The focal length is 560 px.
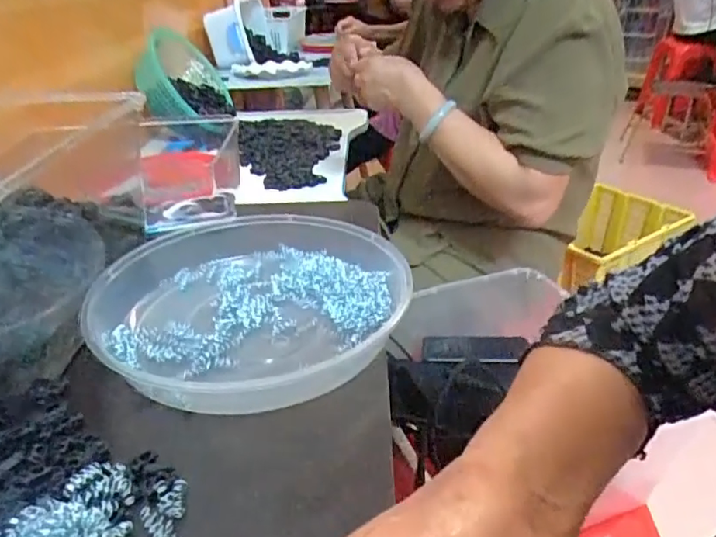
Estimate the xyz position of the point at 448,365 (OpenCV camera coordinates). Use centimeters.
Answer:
(10.7, 11.4, 66.7)

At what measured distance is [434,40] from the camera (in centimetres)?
104.9

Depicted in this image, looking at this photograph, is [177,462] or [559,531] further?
[177,462]

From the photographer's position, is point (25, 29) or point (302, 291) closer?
point (302, 291)

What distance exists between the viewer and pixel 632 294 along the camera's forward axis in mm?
311

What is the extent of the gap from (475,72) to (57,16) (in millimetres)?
892

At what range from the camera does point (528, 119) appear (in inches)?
31.15

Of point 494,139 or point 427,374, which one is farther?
point 494,139

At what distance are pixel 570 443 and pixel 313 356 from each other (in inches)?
7.93

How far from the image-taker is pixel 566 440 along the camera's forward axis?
235mm

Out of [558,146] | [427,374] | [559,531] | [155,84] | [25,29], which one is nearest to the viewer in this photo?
[559,531]

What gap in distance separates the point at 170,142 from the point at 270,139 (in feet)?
0.69

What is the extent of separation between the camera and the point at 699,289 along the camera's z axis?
267 millimetres

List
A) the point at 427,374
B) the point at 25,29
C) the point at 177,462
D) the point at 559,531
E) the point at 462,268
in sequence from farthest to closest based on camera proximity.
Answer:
1. the point at 25,29
2. the point at 462,268
3. the point at 427,374
4. the point at 177,462
5. the point at 559,531

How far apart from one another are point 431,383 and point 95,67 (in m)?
1.12

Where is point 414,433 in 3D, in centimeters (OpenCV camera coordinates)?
(5.1, 14.8, 50.7)

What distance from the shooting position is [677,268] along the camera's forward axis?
286 millimetres

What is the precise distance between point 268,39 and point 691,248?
5.474 ft

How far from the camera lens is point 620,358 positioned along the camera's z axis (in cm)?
29.0

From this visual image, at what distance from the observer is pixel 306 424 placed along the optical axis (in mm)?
346

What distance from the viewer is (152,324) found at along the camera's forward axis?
42.5cm

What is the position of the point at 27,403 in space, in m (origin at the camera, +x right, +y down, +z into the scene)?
(-0.202, 0.082, 0.340)

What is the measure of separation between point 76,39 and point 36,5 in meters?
0.09
